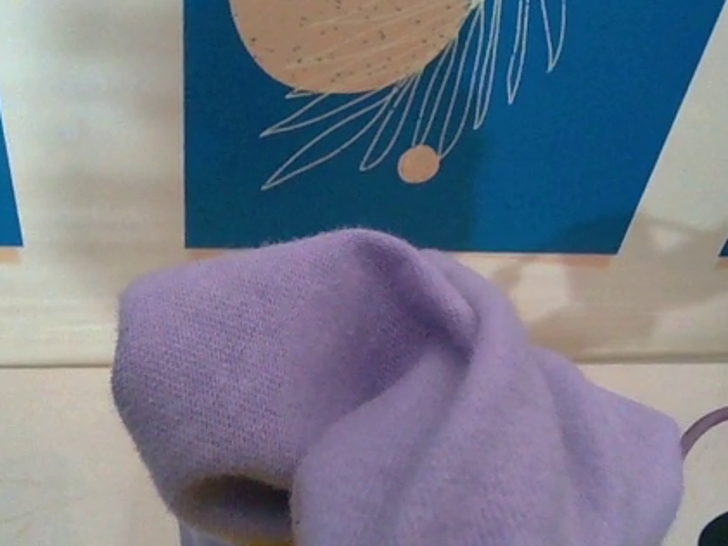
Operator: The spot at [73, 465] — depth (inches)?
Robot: 21.1 inches
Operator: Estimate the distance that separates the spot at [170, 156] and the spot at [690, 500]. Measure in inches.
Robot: 20.9 inches
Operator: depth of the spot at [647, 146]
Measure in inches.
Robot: 23.7 inches
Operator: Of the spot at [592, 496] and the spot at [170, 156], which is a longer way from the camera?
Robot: the spot at [170, 156]
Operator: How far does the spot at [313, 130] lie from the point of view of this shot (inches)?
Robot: 21.0 inches
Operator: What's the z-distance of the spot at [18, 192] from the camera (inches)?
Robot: 20.4 inches
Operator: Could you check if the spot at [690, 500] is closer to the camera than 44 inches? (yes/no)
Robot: yes
